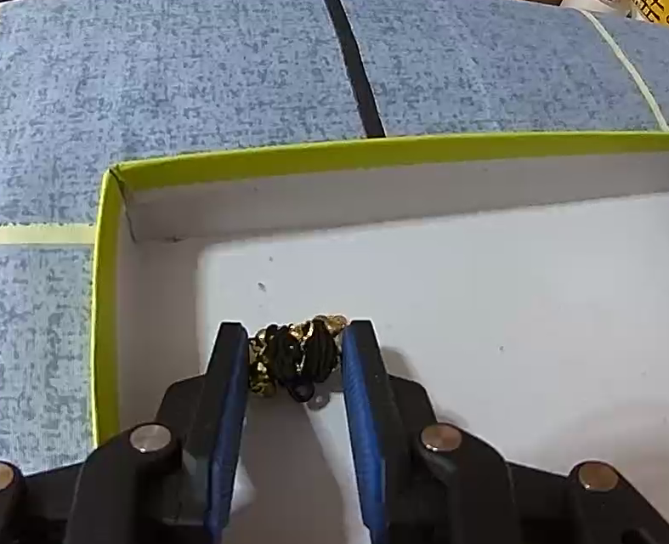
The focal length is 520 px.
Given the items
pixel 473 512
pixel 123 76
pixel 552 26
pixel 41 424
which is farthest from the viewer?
pixel 552 26

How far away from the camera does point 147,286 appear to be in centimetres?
13.5

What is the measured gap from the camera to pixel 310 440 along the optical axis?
0.126 metres

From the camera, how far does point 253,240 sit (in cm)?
14.8

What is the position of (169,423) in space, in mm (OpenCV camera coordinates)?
(-27, 26, 83)

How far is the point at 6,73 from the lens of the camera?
162 mm

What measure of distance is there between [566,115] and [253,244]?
14.4cm

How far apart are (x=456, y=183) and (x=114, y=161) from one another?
0.107 m

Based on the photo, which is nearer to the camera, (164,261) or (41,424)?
(41,424)

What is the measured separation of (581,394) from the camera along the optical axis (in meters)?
0.143

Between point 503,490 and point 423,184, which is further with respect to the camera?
point 423,184

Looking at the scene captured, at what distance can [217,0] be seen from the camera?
0.647ft

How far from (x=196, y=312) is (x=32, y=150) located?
82 millimetres

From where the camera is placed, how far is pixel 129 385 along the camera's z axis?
11.3 centimetres

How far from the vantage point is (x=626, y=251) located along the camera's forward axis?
0.171 meters

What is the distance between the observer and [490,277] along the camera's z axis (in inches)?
6.14

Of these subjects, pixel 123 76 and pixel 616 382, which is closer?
pixel 616 382

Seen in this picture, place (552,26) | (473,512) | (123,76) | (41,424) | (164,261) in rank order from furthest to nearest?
(552,26) > (123,76) > (164,261) > (41,424) > (473,512)

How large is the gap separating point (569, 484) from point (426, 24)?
19.9 cm

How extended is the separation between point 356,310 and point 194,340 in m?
0.044

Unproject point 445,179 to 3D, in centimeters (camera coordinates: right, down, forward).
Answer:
(3.3, -2.7, 15.0)

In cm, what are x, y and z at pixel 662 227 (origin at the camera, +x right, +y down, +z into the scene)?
(13.2, -1.3, 18.0)

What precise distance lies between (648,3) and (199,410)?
3.654 ft
